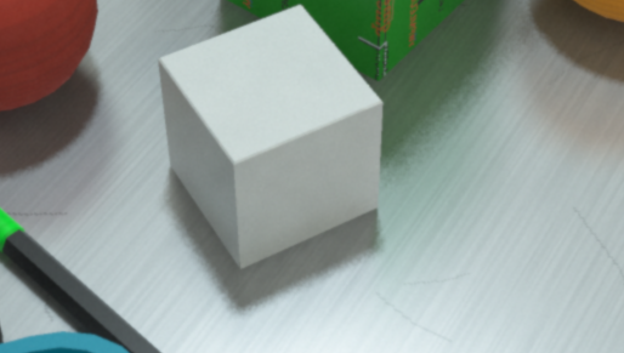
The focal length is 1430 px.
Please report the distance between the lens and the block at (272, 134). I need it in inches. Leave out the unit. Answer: 14.9
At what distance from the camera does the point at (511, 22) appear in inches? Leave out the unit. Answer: 18.6
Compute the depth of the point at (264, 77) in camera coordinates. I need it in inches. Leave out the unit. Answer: 15.4
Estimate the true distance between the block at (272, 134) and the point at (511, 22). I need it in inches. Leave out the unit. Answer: 5.1
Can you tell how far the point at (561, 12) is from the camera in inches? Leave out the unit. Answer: 18.7
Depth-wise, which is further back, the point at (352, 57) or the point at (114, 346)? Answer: point at (352, 57)
